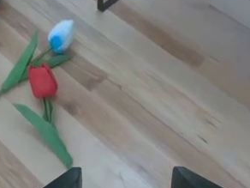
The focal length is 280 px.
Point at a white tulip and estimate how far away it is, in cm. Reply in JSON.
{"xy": [61, 33], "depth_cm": 39.2}
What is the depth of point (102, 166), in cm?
34.7
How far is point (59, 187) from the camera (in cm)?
8.5
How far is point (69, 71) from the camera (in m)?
0.40
